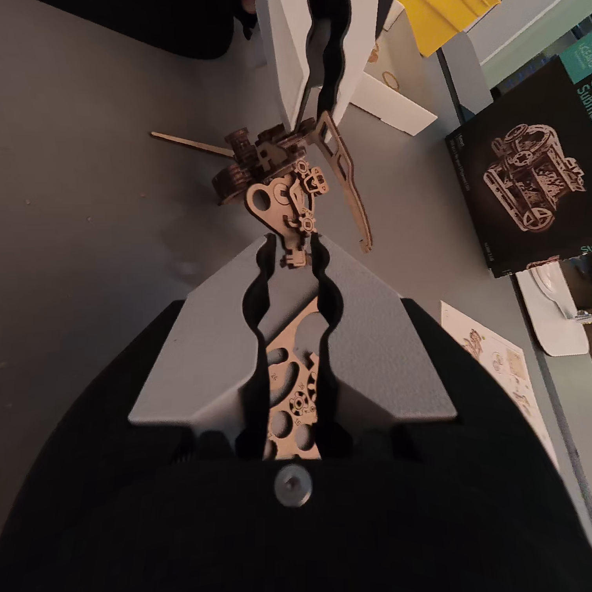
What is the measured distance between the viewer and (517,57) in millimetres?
2608

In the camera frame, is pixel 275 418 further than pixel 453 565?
Yes

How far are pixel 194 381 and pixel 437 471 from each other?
5.1 cm

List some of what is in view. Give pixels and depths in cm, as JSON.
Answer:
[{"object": "dark kit box", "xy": [557, 166], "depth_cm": 30.5}, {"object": "long curved wooden strip", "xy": [347, 182], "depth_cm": 15.0}, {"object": "thin wooden stick", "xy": [186, 142], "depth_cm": 18.6}]

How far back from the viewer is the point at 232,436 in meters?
0.077

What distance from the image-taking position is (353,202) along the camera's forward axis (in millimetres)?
154

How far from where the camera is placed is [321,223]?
0.780 ft

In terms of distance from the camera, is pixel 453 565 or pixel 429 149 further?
pixel 429 149

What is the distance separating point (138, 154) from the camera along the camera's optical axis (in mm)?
172

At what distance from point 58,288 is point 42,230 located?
0.091 feet

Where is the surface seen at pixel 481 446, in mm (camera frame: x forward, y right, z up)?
(62, 35, -28)

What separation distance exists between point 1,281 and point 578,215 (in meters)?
0.429

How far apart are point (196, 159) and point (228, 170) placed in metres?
0.060

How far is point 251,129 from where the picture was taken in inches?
8.78

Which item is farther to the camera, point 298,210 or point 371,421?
point 298,210

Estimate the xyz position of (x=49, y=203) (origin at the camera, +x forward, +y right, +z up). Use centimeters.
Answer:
(14.3, -11.4, 4.4)

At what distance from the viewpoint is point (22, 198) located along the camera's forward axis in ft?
0.453

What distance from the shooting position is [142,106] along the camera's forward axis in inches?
7.08
